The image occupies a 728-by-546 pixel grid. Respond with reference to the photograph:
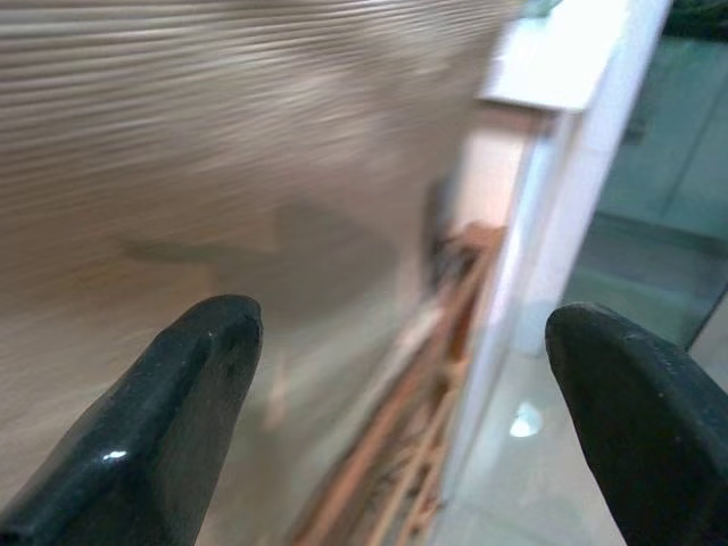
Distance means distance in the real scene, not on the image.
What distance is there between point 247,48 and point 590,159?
0.85m

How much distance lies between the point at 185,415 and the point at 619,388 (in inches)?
2.65

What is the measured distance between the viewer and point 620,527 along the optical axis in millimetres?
76

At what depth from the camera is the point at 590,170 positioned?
83.8cm

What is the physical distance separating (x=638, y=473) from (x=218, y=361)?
0.223 ft

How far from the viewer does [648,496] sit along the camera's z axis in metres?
0.07

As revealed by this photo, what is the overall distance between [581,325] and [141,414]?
0.08 meters

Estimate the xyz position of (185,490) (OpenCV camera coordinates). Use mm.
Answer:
(-27, 33, 69)

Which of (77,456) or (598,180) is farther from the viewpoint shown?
(598,180)

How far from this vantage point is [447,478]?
76.2 centimetres

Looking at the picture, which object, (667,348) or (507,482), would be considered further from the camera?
(507,482)

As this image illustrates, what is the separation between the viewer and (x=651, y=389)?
2.65 inches

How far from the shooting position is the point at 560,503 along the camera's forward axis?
0.84 metres

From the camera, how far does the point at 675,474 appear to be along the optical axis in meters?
0.06

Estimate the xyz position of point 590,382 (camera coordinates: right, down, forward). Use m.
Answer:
(0.040, 0.020, 0.084)

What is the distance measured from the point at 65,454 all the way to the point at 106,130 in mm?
57

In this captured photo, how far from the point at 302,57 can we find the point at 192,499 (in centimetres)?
10.2

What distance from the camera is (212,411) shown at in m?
0.08

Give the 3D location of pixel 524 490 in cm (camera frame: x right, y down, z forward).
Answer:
(29.0, 40.4, 85.0)

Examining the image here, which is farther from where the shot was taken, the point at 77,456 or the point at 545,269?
the point at 545,269

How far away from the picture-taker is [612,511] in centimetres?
7.8
